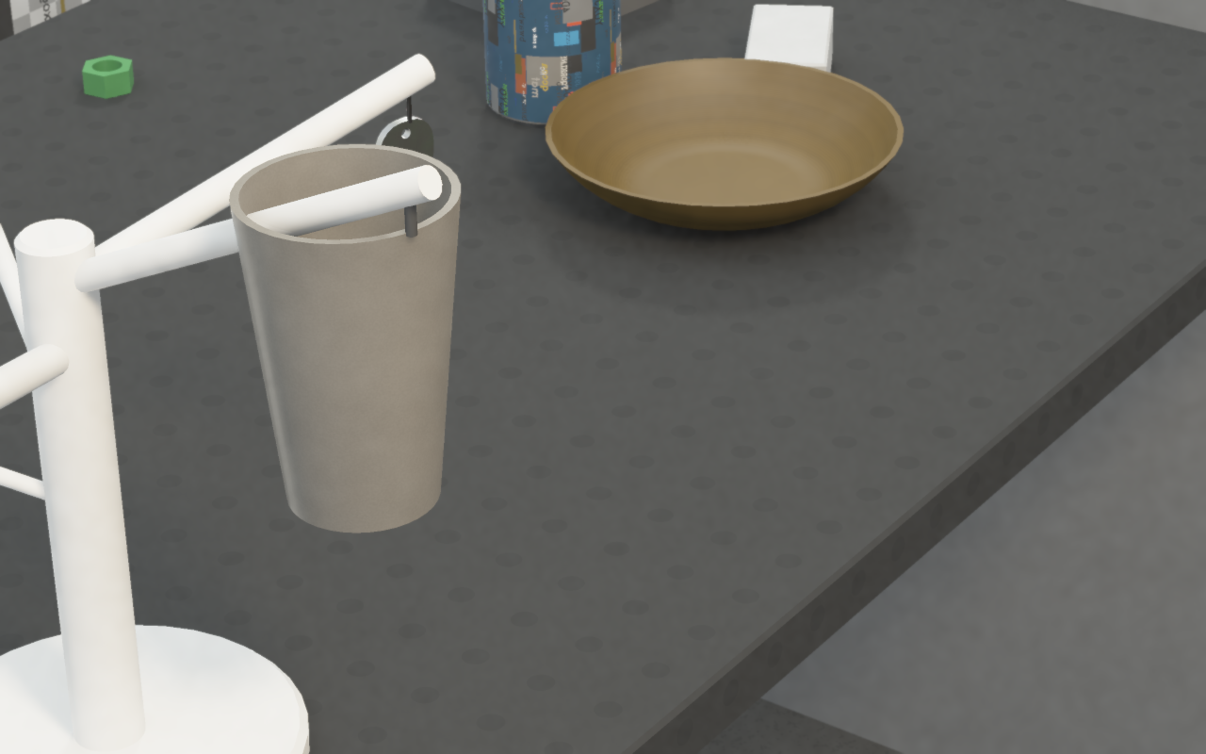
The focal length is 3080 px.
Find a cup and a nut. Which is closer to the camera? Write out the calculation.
Cup: pixel (352, 337), depth ≈ 97.8 cm
Nut: pixel (107, 76), depth ≈ 169.6 cm
Comparison: 97.8 < 169.6
Closer to the camera: cup
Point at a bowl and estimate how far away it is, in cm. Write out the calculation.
Pixel: (724, 140)
Endpoints: (547, 144), (901, 144)
Apparent size = 901 − 547 = 354 px
Real size ≈ 17.9 cm
Distance from the camera = focal length × real size ÷ apparent size = 3080 × 17.9 ÷ 354 = 155.7 cm
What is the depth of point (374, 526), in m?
1.02
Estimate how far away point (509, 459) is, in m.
1.35
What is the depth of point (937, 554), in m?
2.31
